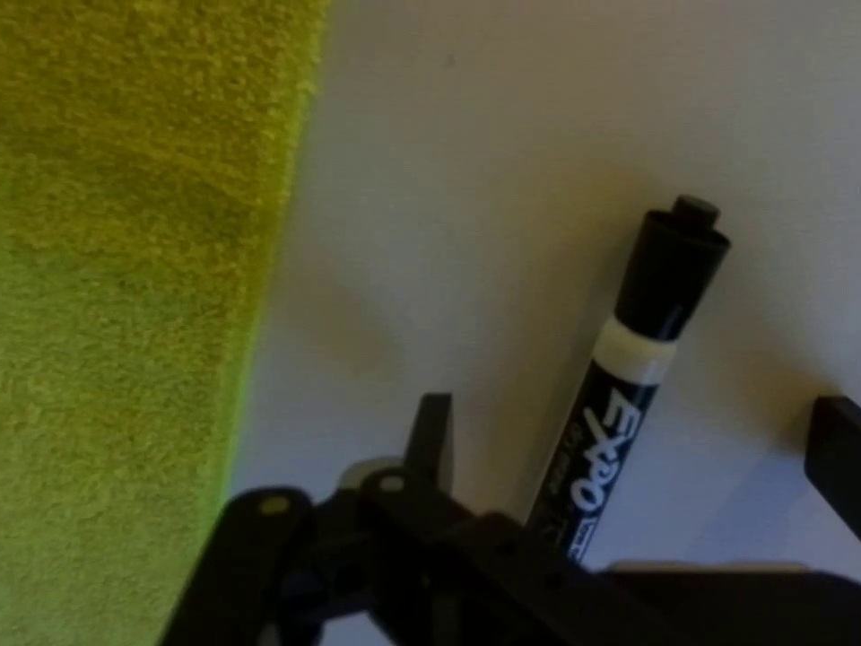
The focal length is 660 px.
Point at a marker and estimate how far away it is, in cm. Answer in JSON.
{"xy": [681, 245], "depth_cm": 13.2}
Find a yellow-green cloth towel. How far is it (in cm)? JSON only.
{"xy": [119, 106], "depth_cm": 14.5}
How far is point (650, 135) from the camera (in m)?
0.139
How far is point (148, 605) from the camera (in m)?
0.219
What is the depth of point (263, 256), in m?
0.159
